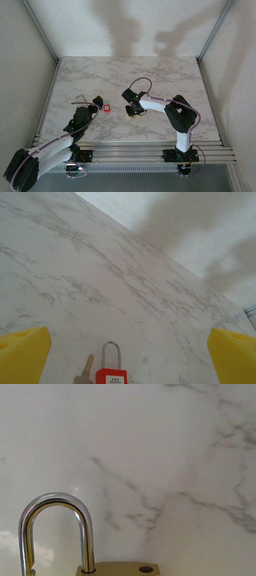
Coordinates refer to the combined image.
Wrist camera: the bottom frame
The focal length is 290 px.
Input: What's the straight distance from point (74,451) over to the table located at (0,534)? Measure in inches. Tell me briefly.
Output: The actual distance between point (74,451) and the table located at (0,534) is close to 1.5 inches.
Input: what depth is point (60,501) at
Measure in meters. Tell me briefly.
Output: In camera coordinates, point (60,501) has a depth of 0.081 meters.
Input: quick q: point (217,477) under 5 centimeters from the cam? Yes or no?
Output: No.
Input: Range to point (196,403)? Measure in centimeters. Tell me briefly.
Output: The range from the camera to point (196,403) is 8.1 centimeters.
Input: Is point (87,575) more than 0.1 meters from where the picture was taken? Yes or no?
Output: No.
